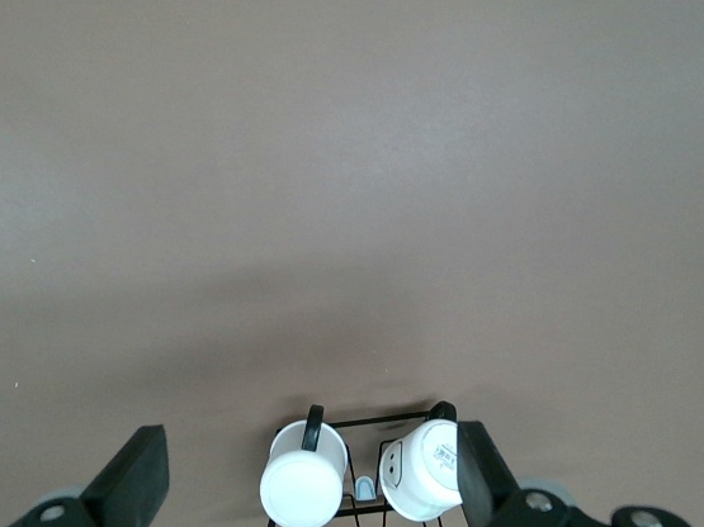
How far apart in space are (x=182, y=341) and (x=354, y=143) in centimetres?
34.0

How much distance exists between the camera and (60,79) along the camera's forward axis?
1.938 ft

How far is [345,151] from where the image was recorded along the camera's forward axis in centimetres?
60.7

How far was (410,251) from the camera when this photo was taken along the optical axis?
62.7 cm

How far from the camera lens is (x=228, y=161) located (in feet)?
1.99

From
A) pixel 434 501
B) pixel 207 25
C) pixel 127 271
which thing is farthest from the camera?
pixel 127 271

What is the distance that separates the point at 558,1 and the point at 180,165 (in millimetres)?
502

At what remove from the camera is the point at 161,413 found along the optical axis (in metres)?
0.66

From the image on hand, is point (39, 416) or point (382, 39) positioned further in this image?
point (39, 416)

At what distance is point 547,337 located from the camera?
644 millimetres

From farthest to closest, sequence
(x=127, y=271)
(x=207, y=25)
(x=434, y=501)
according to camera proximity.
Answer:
(x=127, y=271) → (x=207, y=25) → (x=434, y=501)

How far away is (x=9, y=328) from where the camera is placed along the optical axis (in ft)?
2.09

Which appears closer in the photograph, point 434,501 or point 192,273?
point 434,501

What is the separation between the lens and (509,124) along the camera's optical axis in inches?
23.75

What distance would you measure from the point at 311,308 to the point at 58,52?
17.48 inches

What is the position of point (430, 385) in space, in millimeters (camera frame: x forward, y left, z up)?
(653, -104, -161)

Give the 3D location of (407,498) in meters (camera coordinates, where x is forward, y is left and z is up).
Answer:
(0.539, -0.061, -0.257)

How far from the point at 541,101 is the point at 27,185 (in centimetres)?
65.2

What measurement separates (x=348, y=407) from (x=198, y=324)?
0.739 feet

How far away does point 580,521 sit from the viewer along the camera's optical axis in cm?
10.5

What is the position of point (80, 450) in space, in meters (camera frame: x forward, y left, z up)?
(0.665, 0.370, -0.255)

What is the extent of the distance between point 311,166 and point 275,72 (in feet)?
0.40

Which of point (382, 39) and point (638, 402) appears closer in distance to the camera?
point (382, 39)
